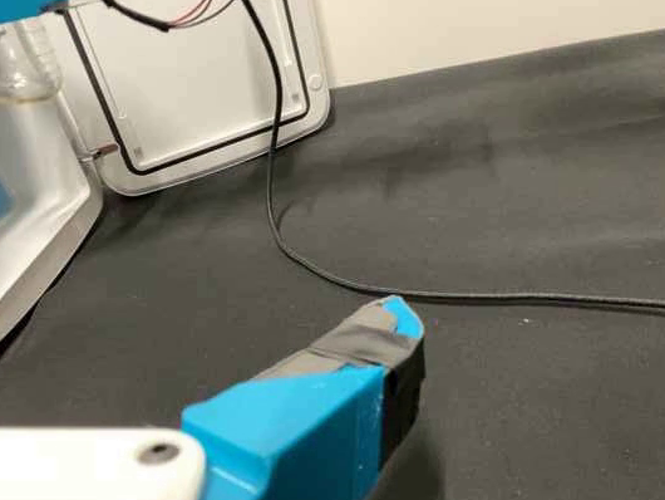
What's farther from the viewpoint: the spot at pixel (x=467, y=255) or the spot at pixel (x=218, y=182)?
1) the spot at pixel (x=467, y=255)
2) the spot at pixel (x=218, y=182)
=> 2)
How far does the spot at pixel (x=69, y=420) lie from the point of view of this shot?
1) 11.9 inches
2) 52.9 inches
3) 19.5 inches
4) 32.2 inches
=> 1)
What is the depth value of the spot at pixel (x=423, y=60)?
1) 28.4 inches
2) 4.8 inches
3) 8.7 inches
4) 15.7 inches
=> 1)
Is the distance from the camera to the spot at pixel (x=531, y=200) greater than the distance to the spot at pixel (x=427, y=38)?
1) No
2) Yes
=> 1)
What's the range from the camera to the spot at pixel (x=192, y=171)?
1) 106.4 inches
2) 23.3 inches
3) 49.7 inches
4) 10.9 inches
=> 2)
